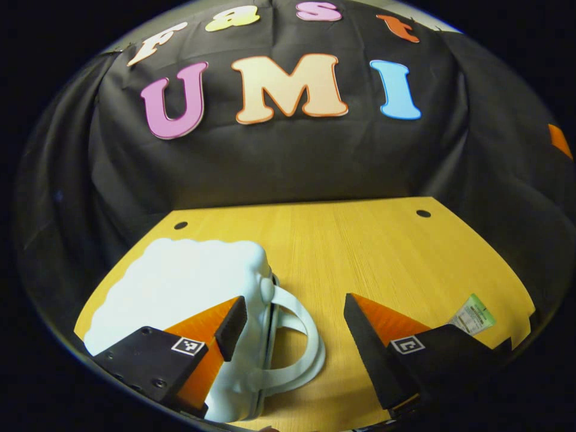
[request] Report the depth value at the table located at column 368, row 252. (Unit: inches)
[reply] 15.7 inches, roughly.
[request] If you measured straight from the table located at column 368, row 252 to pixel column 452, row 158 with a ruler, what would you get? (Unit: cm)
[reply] My estimate is 61.6 centimetres.
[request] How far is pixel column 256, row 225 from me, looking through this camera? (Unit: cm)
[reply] Somewhere near 55.5 centimetres.
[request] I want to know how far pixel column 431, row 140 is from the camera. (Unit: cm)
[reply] 50.7 centimetres from the camera.
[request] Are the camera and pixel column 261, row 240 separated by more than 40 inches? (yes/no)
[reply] no
